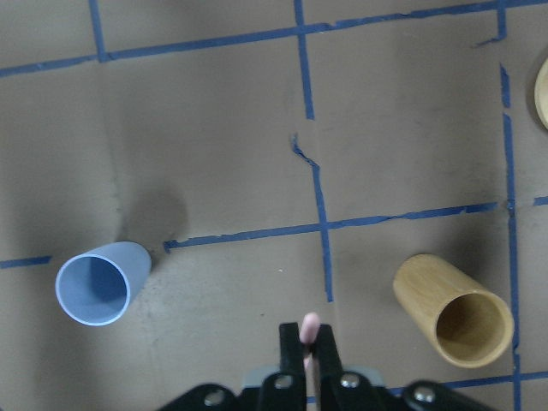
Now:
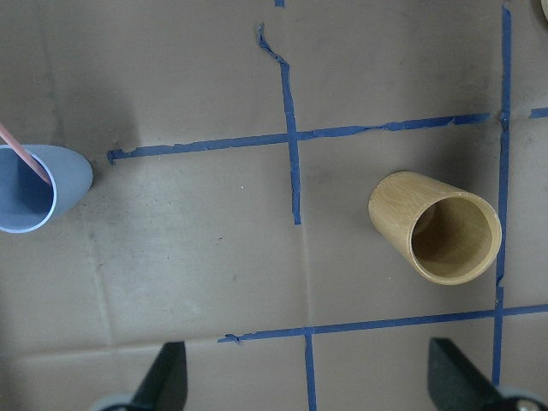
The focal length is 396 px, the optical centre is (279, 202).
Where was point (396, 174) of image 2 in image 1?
[416, 257]
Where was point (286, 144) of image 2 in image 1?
[318, 232]
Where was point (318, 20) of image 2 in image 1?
[344, 129]
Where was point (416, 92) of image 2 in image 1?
[431, 186]
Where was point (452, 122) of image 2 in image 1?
[464, 210]
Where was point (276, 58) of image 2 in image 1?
[308, 162]
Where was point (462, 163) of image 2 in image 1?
[475, 245]
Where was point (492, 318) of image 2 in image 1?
[511, 383]
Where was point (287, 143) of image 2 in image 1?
[319, 232]
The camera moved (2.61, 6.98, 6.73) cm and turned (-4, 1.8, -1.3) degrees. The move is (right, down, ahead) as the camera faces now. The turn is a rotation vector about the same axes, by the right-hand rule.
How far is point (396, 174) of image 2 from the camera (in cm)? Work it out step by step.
Match in image 1: (416, 257)
Lens distortion: small
With the camera's turn undone = (416, 257) rotated by (4, -1.8, 1.3) degrees = (400, 232)
Parallax in y = 232 - 174 = 58 px
Pixels from centre = 232 - 202 = 30 px
Depth = (focal length * move down - pixels from centre * move ahead) / parallax = (396 * 6.98 - 30 * 6.73) / 58 = (2764.08 - 201.9) / 58 = 2562.18 / 58 = 44.2 cm
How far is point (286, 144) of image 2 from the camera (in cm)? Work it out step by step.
Match in image 1: (318, 232)
Lens distortion: small
With the camera's turn undone = (318, 232) rotated by (4, -1.8, 1.3) degrees = (305, 205)
Parallax in y = 205 - 144 = 61 px
Pixels from centre = 205 - 202 = 3 px
Depth = (focal length * move down - pixels from centre * move ahead) / parallax = (396 * 6.98 - 3 * 6.73) / 61 = (2764.08 - 20.19) / 61 = 2743.89 / 61 = 45.0 cm
